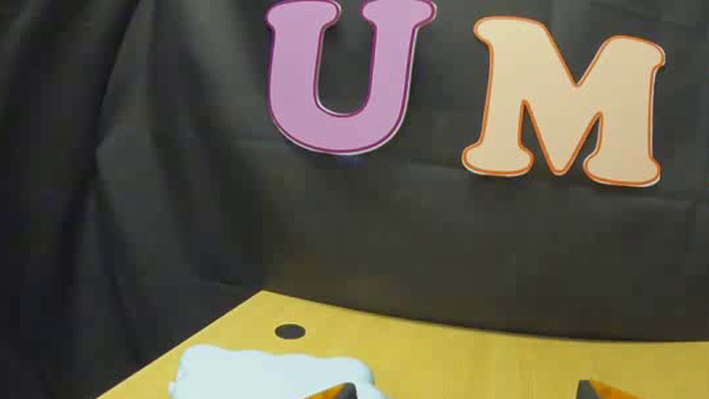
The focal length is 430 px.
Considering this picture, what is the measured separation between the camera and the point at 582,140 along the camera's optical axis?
0.610m

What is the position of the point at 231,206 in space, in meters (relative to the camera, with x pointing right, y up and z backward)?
(-0.247, -0.015, -0.819)

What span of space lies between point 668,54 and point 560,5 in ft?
0.718

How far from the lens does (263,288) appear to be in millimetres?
852

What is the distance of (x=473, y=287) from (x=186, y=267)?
613 mm

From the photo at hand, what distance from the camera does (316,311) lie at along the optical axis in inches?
31.56

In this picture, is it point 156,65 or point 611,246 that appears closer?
point 611,246

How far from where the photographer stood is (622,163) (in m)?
0.592

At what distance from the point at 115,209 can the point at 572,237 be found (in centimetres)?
95.7

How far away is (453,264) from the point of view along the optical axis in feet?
2.308

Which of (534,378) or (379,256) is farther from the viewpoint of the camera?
(379,256)

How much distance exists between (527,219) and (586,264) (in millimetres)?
144

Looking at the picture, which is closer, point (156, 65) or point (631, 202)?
point (631, 202)

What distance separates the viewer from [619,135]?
0.589m

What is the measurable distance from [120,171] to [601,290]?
1028 mm

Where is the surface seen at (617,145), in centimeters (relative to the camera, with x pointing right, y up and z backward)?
(42.6, 10.6, -59.2)

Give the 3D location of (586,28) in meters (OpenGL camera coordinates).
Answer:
(0.370, 0.338, -0.579)

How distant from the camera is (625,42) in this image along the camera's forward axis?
566 millimetres

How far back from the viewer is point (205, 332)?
0.699 meters

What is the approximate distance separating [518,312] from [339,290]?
334 millimetres

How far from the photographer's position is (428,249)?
0.712 metres
